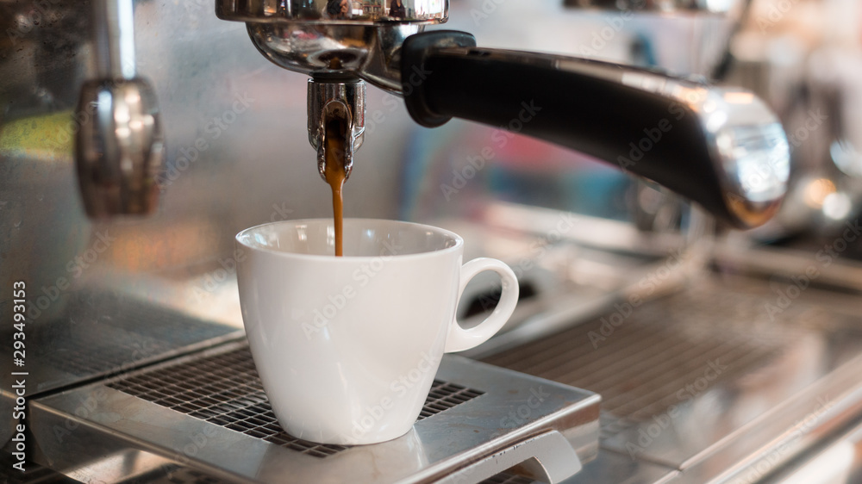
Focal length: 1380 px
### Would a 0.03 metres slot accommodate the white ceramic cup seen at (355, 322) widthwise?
No

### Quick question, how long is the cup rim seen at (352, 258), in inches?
3.0 inches

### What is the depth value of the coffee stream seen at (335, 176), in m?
0.467 metres

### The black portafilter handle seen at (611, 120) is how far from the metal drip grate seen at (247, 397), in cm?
17.9 centimetres

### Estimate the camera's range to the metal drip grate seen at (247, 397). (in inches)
19.7 inches

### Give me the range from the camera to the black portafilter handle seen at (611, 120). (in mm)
405 millimetres

